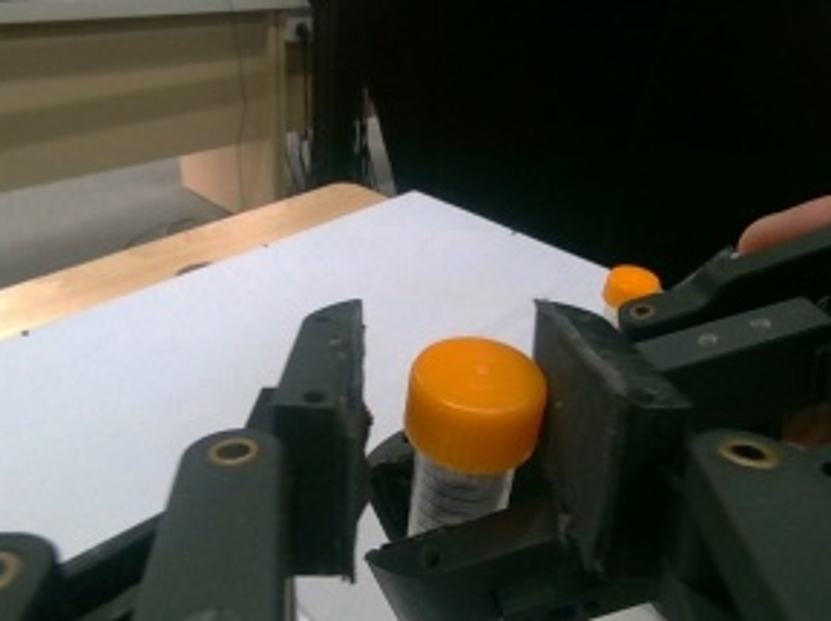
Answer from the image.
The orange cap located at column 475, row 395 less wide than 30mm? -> Yes
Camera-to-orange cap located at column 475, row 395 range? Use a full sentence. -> The orange cap located at column 475, row 395 is at a depth of 93mm.
